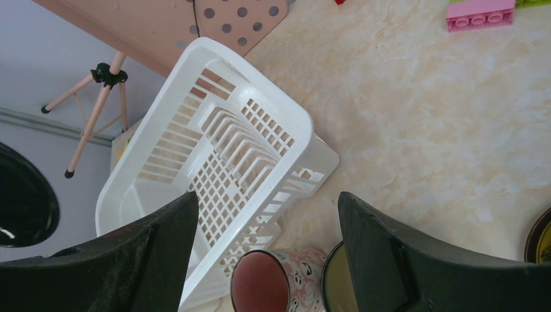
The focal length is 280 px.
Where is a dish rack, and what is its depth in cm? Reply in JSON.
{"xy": [226, 144], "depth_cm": 50.5}
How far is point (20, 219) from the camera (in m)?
0.291
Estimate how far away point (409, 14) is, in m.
0.398
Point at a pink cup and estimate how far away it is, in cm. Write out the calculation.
Position in the image: (276, 276)
Opposite edges: (231, 280), (320, 280)
Apparent size = 320 − 231 = 89 px
True size ≈ 10.4 cm
Depth = focal length × true size ÷ apparent size = 280 × 10.4 ÷ 89 = 32.7 cm
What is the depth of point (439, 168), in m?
0.332
